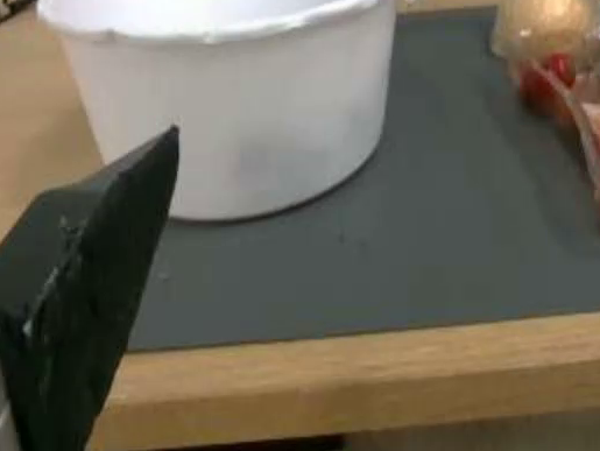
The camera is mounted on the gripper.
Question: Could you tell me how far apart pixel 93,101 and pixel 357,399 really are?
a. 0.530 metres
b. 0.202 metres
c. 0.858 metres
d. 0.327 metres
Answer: b.

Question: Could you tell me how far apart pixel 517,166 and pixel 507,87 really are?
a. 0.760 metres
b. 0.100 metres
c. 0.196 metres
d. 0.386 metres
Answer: b.

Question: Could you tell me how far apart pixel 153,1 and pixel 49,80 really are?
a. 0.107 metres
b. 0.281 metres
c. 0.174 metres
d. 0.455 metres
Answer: c.

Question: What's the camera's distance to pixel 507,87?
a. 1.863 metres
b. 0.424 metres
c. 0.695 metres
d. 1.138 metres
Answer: b.

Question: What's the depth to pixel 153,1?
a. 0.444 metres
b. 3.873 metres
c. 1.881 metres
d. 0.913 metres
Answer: a.

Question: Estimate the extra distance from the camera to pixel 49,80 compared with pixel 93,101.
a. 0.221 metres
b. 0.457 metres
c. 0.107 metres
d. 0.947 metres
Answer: a.

